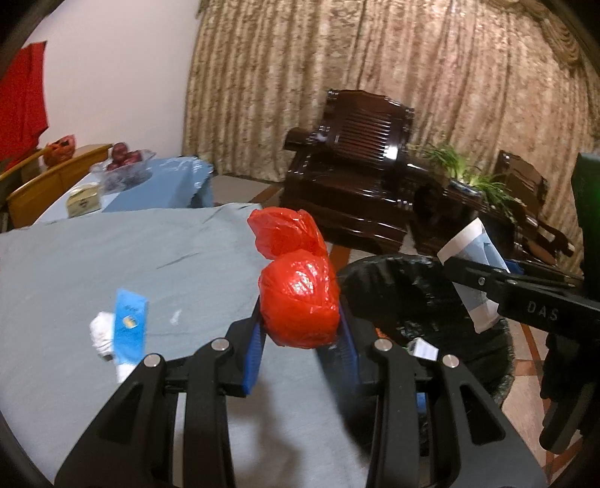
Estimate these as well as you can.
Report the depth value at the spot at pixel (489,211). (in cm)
118 centimeters
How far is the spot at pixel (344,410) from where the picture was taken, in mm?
189 millimeters
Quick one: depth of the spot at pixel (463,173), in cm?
127 centimeters
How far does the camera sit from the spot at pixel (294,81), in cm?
169 centimeters
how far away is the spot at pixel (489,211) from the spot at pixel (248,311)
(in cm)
164 centimeters
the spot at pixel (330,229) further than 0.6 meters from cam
yes
